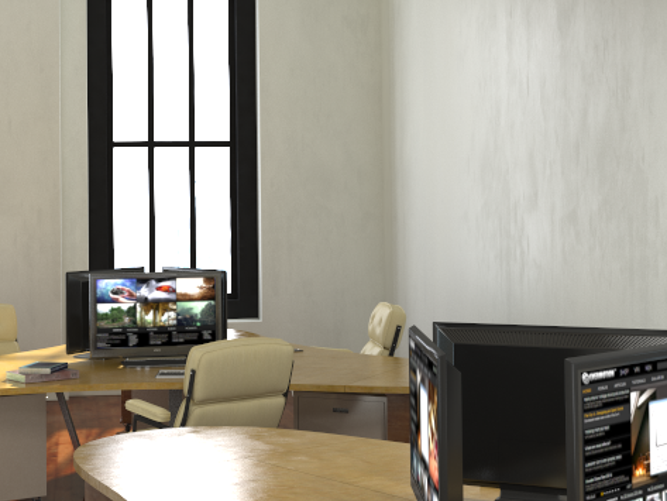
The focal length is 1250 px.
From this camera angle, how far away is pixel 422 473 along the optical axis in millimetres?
3620

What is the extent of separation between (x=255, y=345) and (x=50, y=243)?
17.2 feet

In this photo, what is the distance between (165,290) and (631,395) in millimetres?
4594

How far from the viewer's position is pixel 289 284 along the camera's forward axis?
1167cm

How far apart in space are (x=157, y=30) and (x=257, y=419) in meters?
13.6

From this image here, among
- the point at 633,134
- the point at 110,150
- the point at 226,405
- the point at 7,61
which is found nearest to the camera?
the point at 226,405

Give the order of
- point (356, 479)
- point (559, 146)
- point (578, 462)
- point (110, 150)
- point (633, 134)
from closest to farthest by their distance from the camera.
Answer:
point (578, 462)
point (356, 479)
point (633, 134)
point (559, 146)
point (110, 150)

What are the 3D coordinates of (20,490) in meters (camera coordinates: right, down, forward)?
(-1.74, 1.33, 6.89)

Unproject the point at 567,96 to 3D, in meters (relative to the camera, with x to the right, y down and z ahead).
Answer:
(1.36, -0.91, 7.47)

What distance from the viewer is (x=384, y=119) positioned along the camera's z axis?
11.7m

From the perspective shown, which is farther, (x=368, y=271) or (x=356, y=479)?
(x=368, y=271)

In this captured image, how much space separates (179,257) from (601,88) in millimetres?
12970

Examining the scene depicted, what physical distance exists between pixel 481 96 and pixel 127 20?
1100 centimetres

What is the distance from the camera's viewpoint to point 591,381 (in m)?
3.12

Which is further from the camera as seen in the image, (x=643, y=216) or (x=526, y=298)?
(x=526, y=298)

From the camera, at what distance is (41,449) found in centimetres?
696

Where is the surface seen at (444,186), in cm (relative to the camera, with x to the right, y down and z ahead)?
(86, -50, 990)

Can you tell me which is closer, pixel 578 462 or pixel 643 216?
pixel 578 462

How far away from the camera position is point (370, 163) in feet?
38.7

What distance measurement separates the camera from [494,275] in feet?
28.9

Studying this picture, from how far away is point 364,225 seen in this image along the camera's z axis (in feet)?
38.7

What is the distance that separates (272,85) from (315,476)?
24.9 feet

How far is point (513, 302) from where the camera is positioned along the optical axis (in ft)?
27.7
